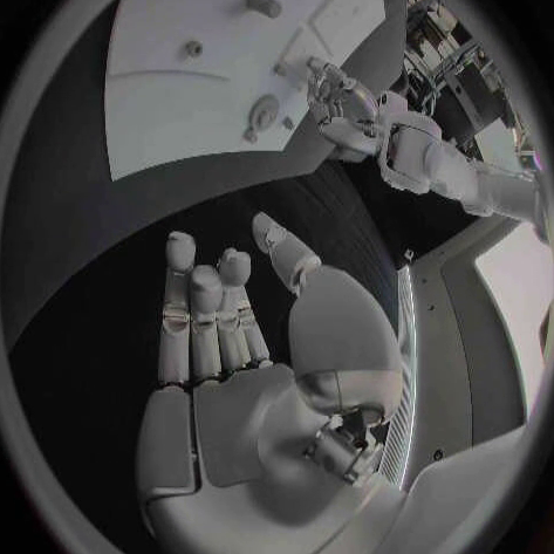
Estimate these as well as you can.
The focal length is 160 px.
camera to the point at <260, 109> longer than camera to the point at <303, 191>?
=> No.
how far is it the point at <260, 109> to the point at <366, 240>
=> Looks like 1.900 metres.
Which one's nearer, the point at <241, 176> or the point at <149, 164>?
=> the point at <149, 164>
